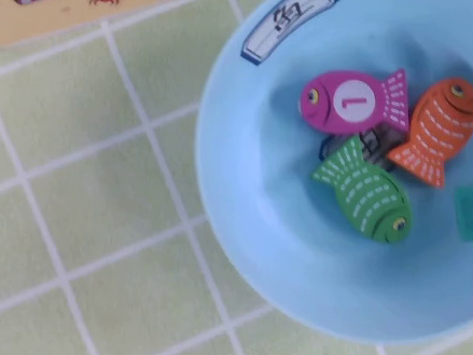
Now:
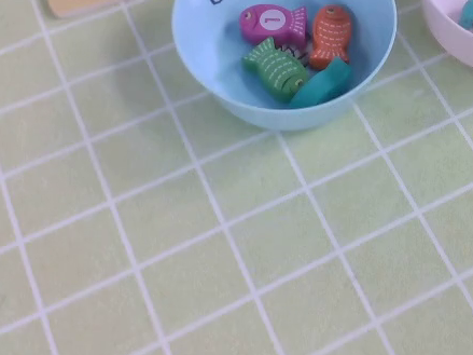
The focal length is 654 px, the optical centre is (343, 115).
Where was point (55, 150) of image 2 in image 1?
[15, 290]
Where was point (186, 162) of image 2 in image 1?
[214, 322]
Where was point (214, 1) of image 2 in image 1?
[258, 61]
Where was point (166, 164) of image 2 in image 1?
[184, 323]
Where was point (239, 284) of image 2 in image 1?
out of view
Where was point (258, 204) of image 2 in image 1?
out of view
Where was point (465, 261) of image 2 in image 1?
out of view
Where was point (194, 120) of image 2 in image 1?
hidden
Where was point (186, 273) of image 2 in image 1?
out of view
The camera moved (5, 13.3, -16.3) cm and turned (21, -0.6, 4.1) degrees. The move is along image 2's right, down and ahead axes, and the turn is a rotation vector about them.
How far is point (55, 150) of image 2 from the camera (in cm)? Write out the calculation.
Same point in image 1: (15, 290)
Lens distortion: small
Corrected for the turn = (15, 290) rotated by (-21, 0.6, -4.1) degrees = (-16, 618)
Shift in y = 618 - 150 = 468 px
Pixels from centre = 618 - 115 = 503 px
Depth = (focal length * move down - pixels from centre * move ahead) / shift = (654 * 13.3 - 503 * (-16.3)) / 468 = (8698.2 - (-8198.9)) / 468 = 16897.1 / 468 = 36.1 cm
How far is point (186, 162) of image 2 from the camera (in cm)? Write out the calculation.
Same point in image 1: (214, 322)
Lens distortion: small
Corrected for the turn = (214, 322) rotated by (-21, 0.6, -4.1) degrees = (222, 647)
Shift in y = 647 - 162 = 485 px
Pixels from centre = 647 - 115 = 532 px
Depth = (focal length * move down - pixels from centre * move ahead) / shift = (654 * 13.3 - 532 * (-16.3)) / 485 = (8698.2 - (-8671.6)) / 485 = 17369.8 / 485 = 35.8 cm
